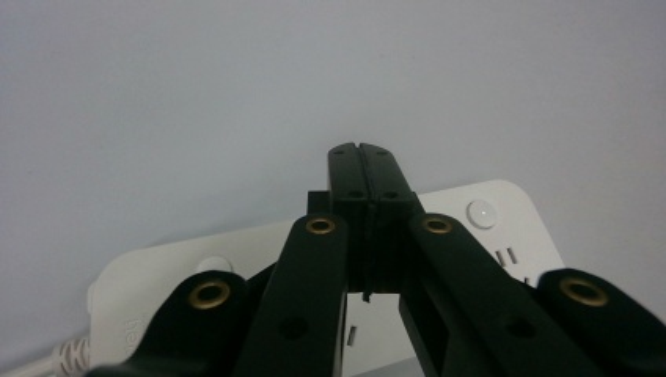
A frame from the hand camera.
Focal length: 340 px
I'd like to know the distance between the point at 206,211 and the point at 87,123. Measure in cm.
about 9.1 cm
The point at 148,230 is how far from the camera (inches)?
about 6.9 in
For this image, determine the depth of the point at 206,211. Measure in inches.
about 7.2 in
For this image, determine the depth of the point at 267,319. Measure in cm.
about 5.3 cm
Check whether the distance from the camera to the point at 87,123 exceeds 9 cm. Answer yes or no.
yes
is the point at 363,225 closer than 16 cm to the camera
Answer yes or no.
yes
